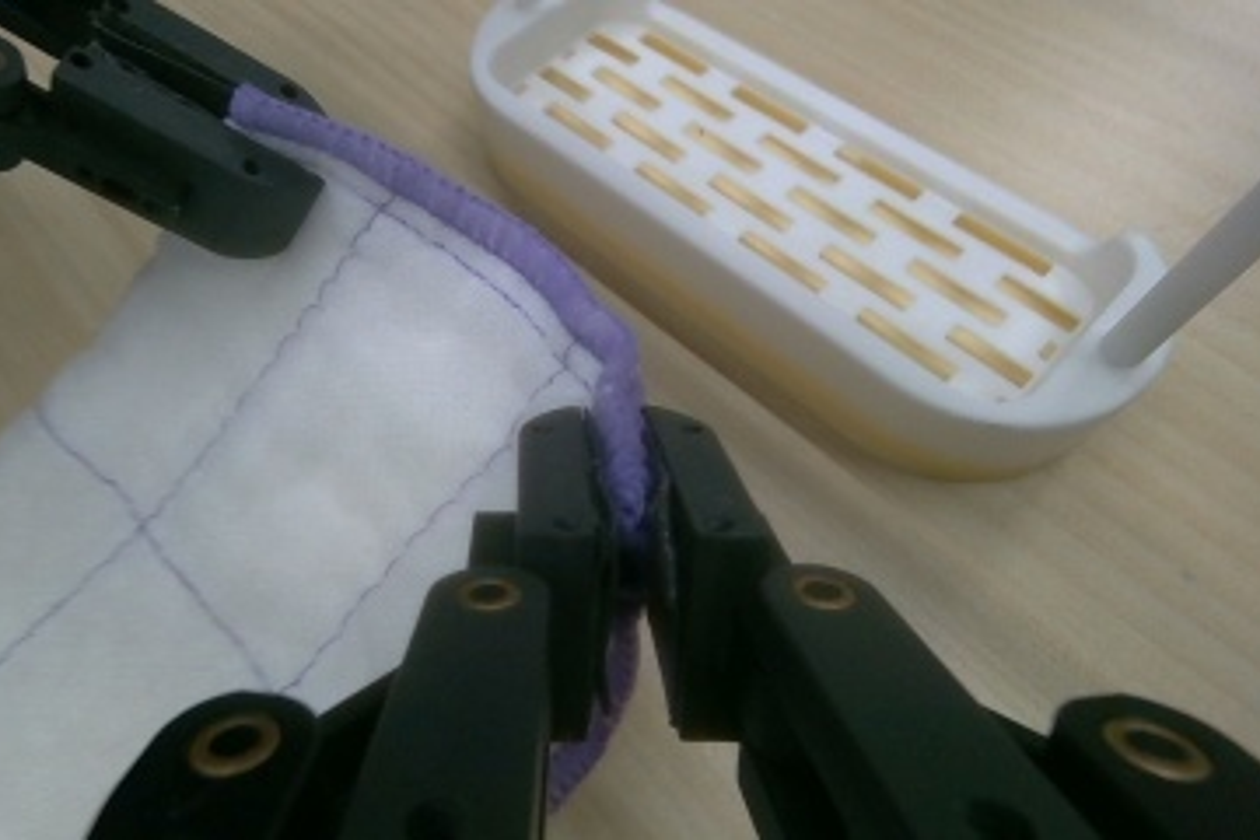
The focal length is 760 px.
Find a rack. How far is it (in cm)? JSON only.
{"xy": [813, 225], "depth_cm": 17.0}
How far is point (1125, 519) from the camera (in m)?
0.15
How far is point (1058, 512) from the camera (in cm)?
15.0
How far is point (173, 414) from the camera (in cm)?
15.0
